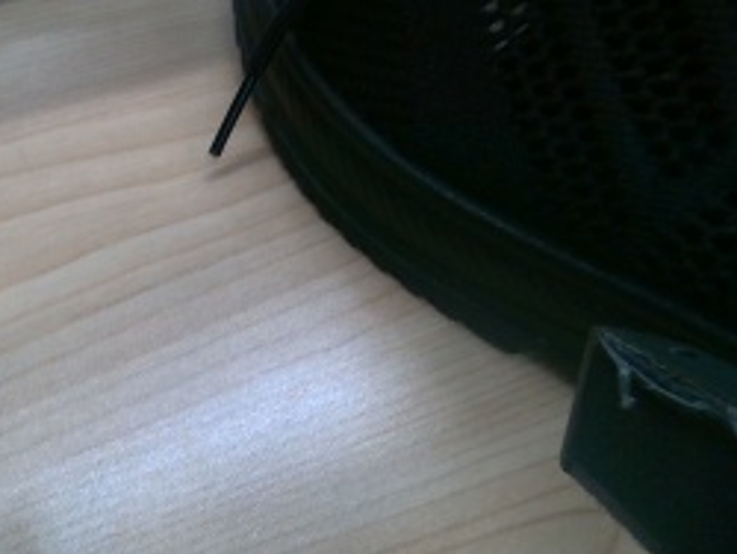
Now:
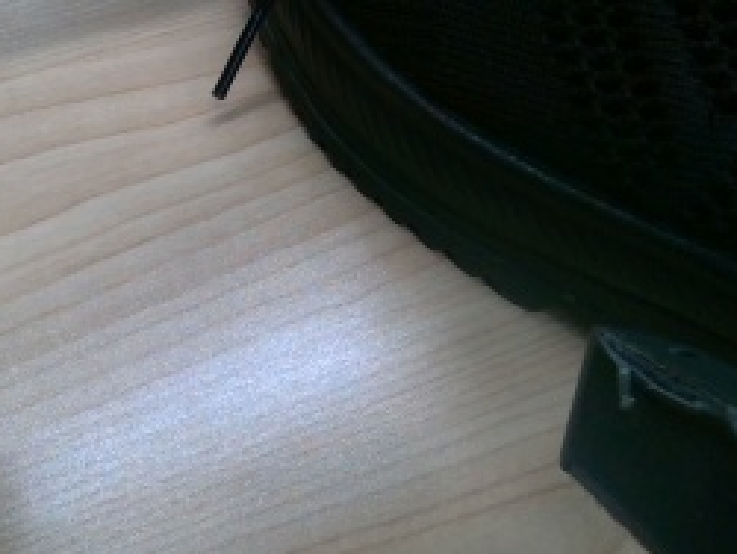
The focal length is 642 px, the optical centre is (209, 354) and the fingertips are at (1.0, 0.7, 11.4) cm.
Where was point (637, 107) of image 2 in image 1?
[592, 171]
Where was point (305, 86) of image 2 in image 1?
[293, 144]
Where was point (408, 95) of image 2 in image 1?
[388, 155]
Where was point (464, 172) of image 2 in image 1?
[441, 225]
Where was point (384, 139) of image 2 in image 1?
[368, 194]
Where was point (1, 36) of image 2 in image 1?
[12, 99]
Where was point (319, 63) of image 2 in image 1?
[308, 124]
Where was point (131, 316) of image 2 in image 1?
[132, 360]
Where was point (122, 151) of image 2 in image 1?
[125, 205]
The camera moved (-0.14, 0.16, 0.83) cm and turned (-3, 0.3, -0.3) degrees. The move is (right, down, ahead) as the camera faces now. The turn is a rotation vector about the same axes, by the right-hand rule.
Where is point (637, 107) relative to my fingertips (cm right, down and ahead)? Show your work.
In image 1: (592, 171)
Lens distortion: small
With the camera's turn undone = (592, 171) rotated by (3, -0.3, 0.3) degrees = (595, 137)
Shift in x = 595 − 637 = -42 px
Pixels from centre = 595 − 209 = 386 px
Depth = (focal length × move right − pixels from centre × move ahead) ÷ shift = (642 × (-0.14) − 386 × 0.83) ÷ (-42) = (-89.88 − 320.38) ÷ (-42) = -410.26 ÷ (-42) = 9.8 cm
Right of the camera = (x − centre x) × depth ÷ focal length = (637 − 209) × 9.8 ÷ 642 = 6.5 cm
Down from the camera = (y − centre y) × depth ÷ focal length = (107 − 354) × 9.8 ÷ 642 = -3.8 cm
Offset = (right, down, depth) − fingertips = (6.5, -3.8, 9.8) − (1.0, 0.7, 11.4) = (5.5, -4.5, -1.6) cm
If I closed now, would that point be between the fingertips? no
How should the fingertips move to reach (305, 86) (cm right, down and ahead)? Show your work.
In image 1: (293, 144)
Lens distortion: small
With the camera's turn undone = (293, 144) rotated by (3, -0.3, 0.3) degrees = (292, 107)
Shift in y = 107 − 86 = 21 px
Pixels from centre = 107 − 354 = -247 px
Depth = (focal length × move down − pixels from centre × move ahead) ÷ shift = (642 × 0.16 − (-247) × 0.83) ÷ 21 = (102.72 − (-205.01)) ÷ 21 = 307.73 ÷ 21 = 14.7 cm
Right of the camera = (x − centre x) × depth ÷ focal length = (305 − 209) × 14.7 ÷ 642 = 2.2 cm
Down from the camera = (y − centre y) × depth ÷ focal length = (86 − 354) × 14.7 ÷ 642 = -6.1 cm
Offset = (right, down, depth) − fingertips = (2.2, -6.1, 14.7) − (1.0, 0.7, 11.4) = (1.2, -6.8, 3.3) cm
If I closed now, would that point be between the fingertips? no
